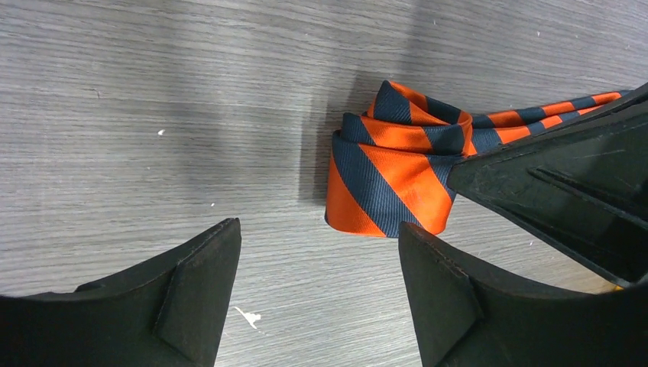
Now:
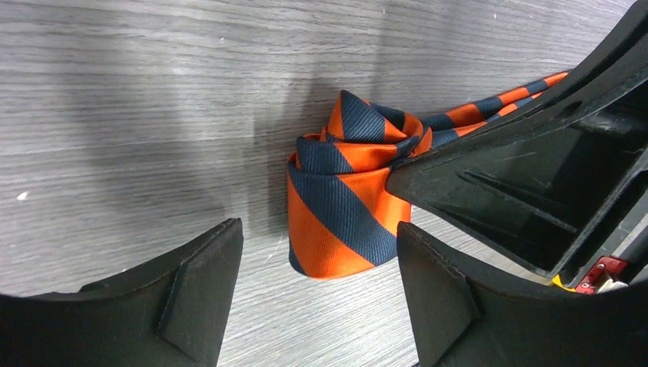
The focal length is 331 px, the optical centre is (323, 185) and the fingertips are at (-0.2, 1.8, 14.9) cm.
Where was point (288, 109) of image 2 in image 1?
[350, 95]
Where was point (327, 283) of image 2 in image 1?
[368, 255]
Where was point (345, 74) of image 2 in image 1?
[398, 71]
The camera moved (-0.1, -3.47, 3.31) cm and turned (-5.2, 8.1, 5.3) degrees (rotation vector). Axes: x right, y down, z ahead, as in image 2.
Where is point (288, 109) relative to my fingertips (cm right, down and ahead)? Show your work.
In image 1: (350, 95)
Lens distortion: small
Without the rotation = (350, 95) rotated by (5.2, -8.1, -5.3) degrees = (293, 62)
Disparity in y = 62 - 109 = -47 px
Pixels from centre = 62 - 185 = -123 px
Depth = (focal length · move down - pixels from centre · move ahead) / disparity = (331 · (-3.47) - (-123) · 3.31) / (-47) = (-1148.57 - (-407.13)) / (-47) = -741.44 / (-47) = 15.8 cm
Right of the camera = (x - centre x) · depth / focal length = (288 - 323) · 15.8 / 331 = -1.7 cm
Down from the camera = (y - centre y) · depth / focal length = (109 - 185) · 15.8 / 331 = -3.6 cm
Offset = (right, down, depth) - fingertips = (-1.7, -3.6, 15.8) - (-0.2, 1.8, 14.9) = (-1.5, -5.4, 0.9) cm
Is that point where the fingertips would close? no
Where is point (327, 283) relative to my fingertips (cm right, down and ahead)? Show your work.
In image 1: (368, 255)
Lens distortion: small
Without the rotation = (368, 255) rotated by (5.2, -8.1, -5.3) degrees = (325, 221)
Disparity in y = 221 - 283 = -62 px
Pixels from centre = 221 - 185 = 36 px
Depth = (focal length · move down - pixels from centre · move ahead) / disparity = (331 · (-3.47) - 36 · 3.31) / (-62) = (-1148.57 - 119.16) / (-62) = -1267.73 / (-62) = 20.4 cm
Right of the camera = (x - centre x) · depth / focal length = (327 - 323) · 20.4 / 331 = 0.2 cm
Down from the camera = (y - centre y) · depth / focal length = (283 - 185) · 20.4 / 331 = 6.0 cm
Offset = (right, down, depth) - fingertips = (0.2, 6.0, 20.4) - (-0.2, 1.8, 14.9) = (0.4, 4.2, 5.5) cm
Is that point where the fingertips would close? no
